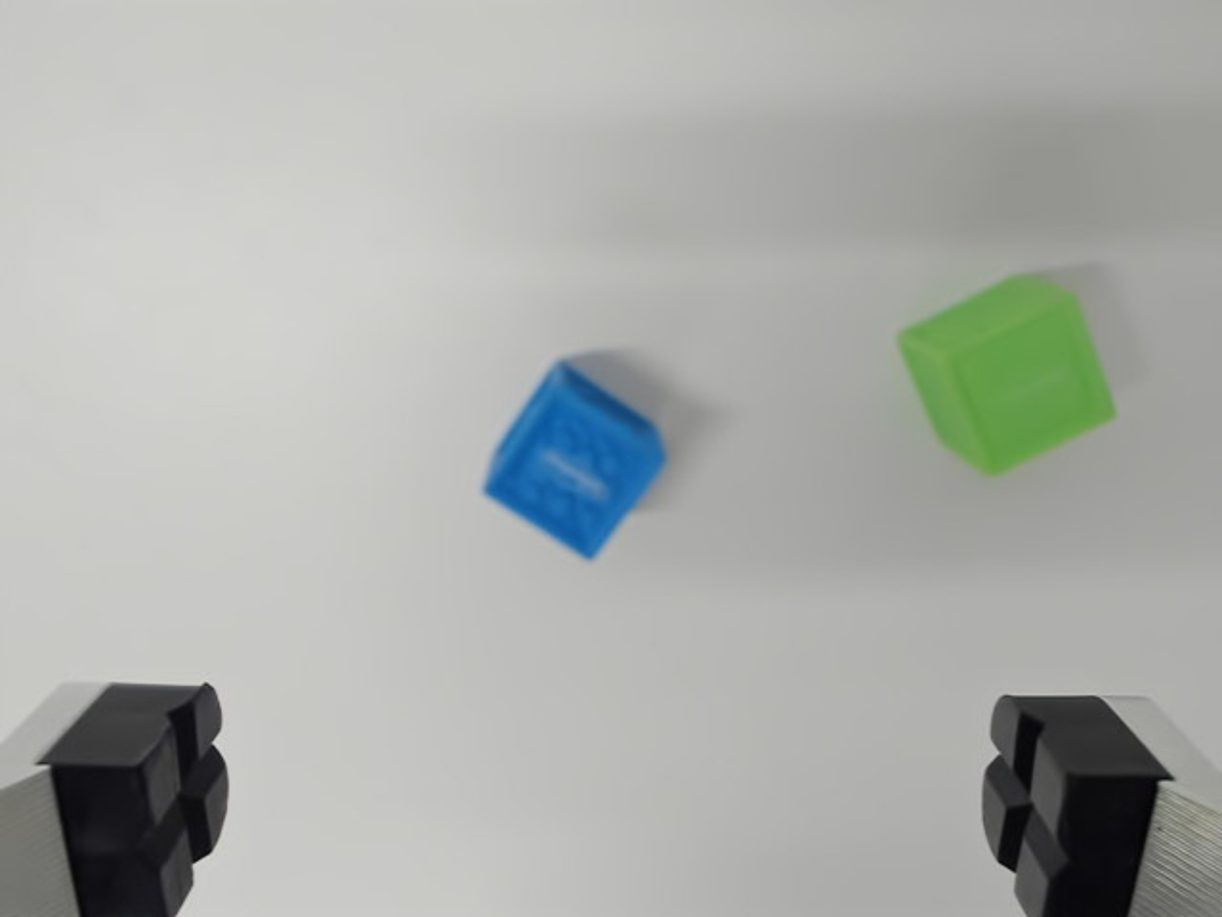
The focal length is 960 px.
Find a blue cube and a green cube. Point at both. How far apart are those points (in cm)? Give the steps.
Blue cube: pixel (579, 457), depth: about 38.0 cm
Green cube: pixel (1007, 373), depth: about 37.2 cm
Offset across the image: about 16.7 cm
Depth offset = 38.0 - 37.2 = 0.8 cm
Straight-line distance = sqrt(offset across the image^2 + depth offset^2) = sqrt(16.7^2 + 0.8^2) = 16.7 cm
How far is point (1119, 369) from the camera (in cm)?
42.5
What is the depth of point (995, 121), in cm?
39.6
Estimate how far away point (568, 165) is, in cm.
39.6
